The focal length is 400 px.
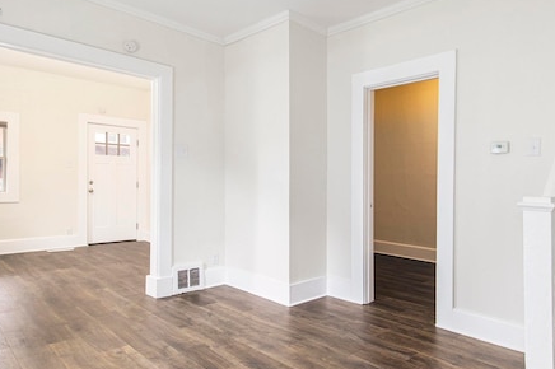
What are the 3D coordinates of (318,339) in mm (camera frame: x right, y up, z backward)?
(314, -1151, -2880)

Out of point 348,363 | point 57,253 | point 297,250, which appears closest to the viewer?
point 348,363

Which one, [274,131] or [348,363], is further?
[274,131]

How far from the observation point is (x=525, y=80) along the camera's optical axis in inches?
104

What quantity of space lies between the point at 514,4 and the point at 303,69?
1.84 meters

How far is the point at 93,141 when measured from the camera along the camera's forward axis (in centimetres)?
738

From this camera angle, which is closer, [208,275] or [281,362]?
[281,362]

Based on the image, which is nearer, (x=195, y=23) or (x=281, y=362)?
(x=281, y=362)

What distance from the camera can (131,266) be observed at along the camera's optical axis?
549cm

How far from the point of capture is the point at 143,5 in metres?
3.84

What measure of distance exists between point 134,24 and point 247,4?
3.68 ft

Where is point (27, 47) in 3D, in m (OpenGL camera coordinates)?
(-1.95, 1.07, -3.41)

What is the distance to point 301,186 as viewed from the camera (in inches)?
151

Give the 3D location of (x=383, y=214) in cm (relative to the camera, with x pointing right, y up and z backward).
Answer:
(170, -48, -613)

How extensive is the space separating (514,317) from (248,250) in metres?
2.55

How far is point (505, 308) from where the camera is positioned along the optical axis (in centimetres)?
267

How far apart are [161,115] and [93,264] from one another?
2737 mm

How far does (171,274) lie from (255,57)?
2.35m

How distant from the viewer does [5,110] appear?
21.4 ft

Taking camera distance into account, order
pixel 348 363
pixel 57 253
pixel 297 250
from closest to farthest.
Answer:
pixel 348 363, pixel 297 250, pixel 57 253

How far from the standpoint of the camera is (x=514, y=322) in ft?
8.55

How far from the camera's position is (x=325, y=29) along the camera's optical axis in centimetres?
404

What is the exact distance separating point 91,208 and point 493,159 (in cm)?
663
